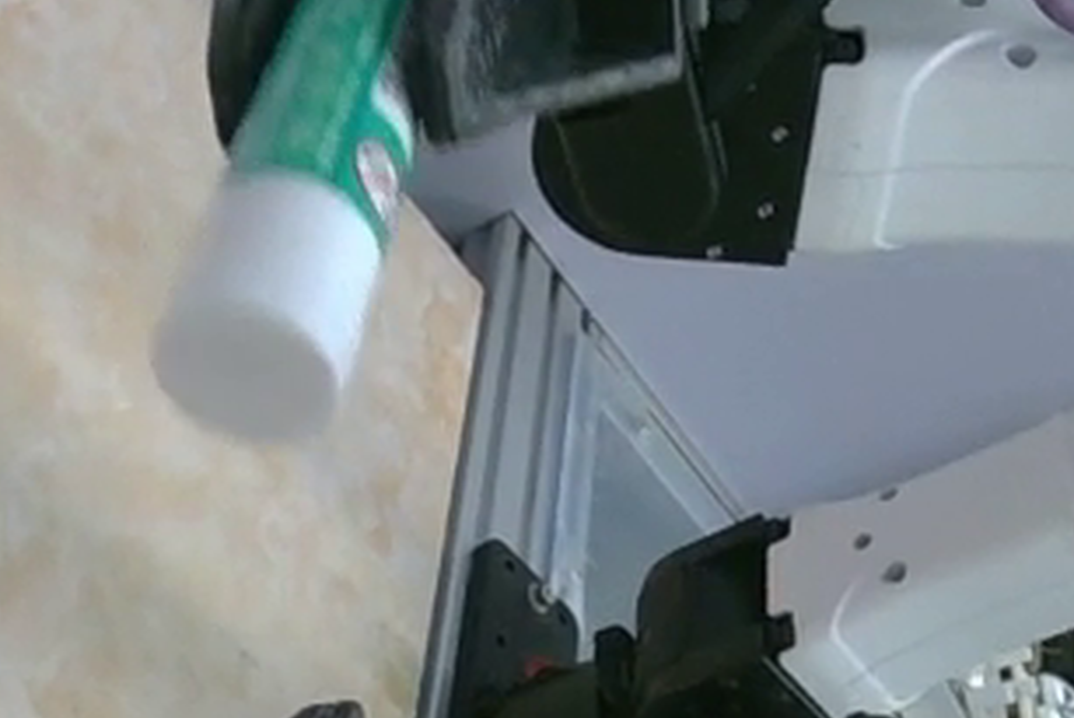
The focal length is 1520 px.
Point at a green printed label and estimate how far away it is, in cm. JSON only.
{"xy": [323, 127], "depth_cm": 16.4}
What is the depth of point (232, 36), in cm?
18.3
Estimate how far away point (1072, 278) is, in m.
0.804
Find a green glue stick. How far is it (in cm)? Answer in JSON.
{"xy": [274, 292], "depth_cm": 14.8}
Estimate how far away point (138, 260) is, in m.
0.517
